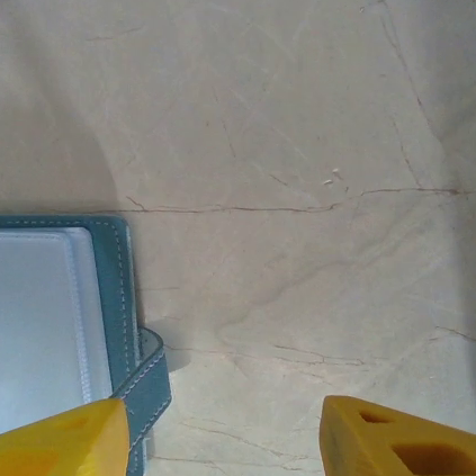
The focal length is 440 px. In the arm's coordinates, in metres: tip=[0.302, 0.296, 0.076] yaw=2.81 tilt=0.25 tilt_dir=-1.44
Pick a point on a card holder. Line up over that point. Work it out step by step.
Card holder: pixel (14, 307)
Spot straight below the gripper: (242, 316)
Gap right in the image ≈ -0.078 m
Gap up in the image ≈ 0.004 m
Image right, in the arm's axes = (cos(yaw), sin(yaw)) = (cos(2.81), sin(2.81)) = (-0.946, 0.326)
Image up, in the arm's axes = (-sin(yaw), cos(yaw)) = (-0.326, -0.946)
Move = gap right · image right + gap up · image up = -0.078 · (-0.946, 0.326) + 0.004 · (-0.326, -0.946) = (0.072, -0.029) m
New position = tip + move = (0.302, 0.296) + (0.072, -0.029) = (0.374, 0.267) m
Length of the move = √(0.072² + (-0.029)²) = 0.078 m
Lined up before moving (within 0.02 m)? 0.078 ≥ 0.02, so no
